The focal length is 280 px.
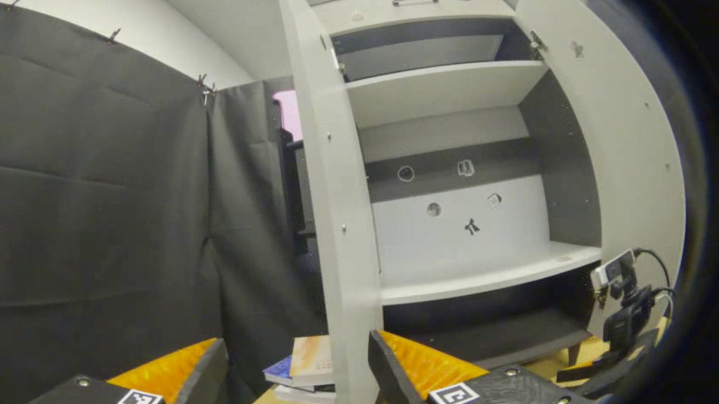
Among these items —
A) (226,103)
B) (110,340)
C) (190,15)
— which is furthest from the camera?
(190,15)

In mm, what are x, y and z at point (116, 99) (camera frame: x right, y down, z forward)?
(-851, -442, 633)

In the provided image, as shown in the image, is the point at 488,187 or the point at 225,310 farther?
the point at 225,310

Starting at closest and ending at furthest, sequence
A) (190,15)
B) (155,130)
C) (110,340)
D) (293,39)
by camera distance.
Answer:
(293,39), (110,340), (155,130), (190,15)

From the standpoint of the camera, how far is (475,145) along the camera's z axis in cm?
69.9

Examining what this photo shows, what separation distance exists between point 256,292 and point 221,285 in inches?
6.58

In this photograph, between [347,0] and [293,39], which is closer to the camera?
[293,39]

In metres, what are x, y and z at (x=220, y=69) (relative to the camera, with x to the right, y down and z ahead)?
(-1.167, -1.380, 1.966)

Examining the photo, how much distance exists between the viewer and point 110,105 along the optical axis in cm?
60.6

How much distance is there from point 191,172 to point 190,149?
0.126 metres

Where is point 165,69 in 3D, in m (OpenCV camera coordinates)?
(-0.860, -0.727, 0.900)

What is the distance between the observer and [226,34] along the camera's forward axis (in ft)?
6.533

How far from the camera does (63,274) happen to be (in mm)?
383

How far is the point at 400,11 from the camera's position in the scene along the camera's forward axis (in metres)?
0.471

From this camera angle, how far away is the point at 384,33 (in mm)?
541

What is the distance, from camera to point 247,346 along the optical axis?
3.165ft

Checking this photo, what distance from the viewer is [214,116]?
1.140 m

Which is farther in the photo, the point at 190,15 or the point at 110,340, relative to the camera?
the point at 190,15

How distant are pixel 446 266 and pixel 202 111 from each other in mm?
1309

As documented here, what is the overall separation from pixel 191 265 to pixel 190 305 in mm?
186

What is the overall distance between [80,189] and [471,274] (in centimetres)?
115.7

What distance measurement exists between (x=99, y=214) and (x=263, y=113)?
857mm

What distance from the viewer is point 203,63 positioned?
5.633ft
